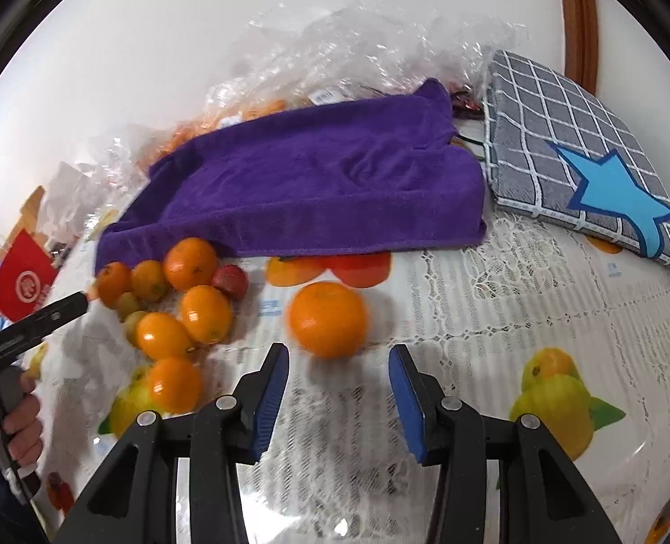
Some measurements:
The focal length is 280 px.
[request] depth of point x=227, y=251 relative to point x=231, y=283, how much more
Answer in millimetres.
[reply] 31
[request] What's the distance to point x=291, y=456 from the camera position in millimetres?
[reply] 106
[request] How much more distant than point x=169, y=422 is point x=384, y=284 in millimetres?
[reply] 92
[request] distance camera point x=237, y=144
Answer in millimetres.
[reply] 326
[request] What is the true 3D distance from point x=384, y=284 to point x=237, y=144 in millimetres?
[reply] 293
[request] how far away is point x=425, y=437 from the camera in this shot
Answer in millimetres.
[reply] 64
